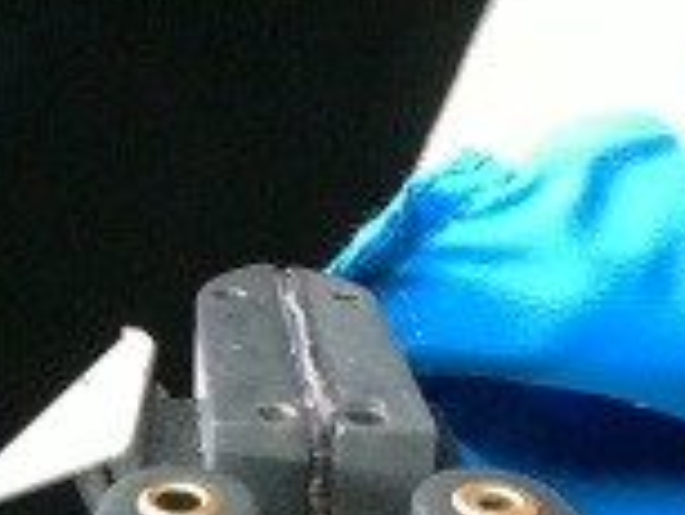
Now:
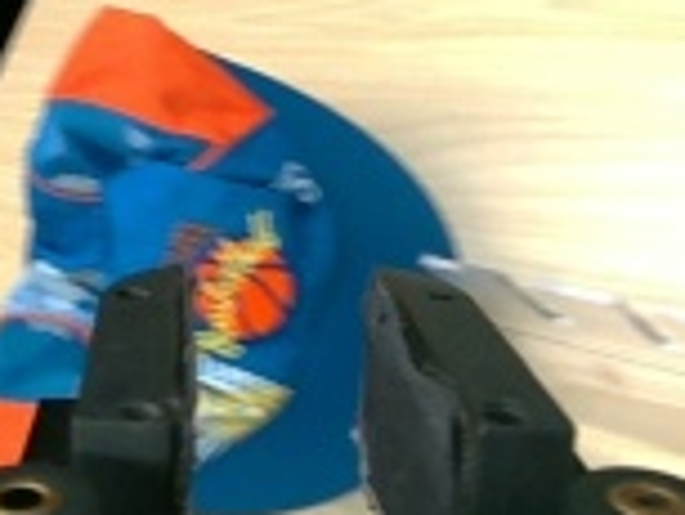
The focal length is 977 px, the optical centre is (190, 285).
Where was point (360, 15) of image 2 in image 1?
out of view
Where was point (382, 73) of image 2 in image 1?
out of view
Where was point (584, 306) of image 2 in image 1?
out of view
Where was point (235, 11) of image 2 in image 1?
out of view
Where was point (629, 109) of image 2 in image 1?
out of view
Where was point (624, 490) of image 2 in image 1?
on the gripper
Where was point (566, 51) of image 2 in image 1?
out of view
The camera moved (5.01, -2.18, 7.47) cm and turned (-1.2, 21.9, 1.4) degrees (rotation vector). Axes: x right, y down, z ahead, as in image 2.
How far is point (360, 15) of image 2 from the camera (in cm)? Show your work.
In image 1: out of view, so can't triangulate
Estimated depth ≈ 48.2 cm
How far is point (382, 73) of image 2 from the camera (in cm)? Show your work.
In image 1: out of view, so can't triangulate
Estimated depth ≈ 46.0 cm
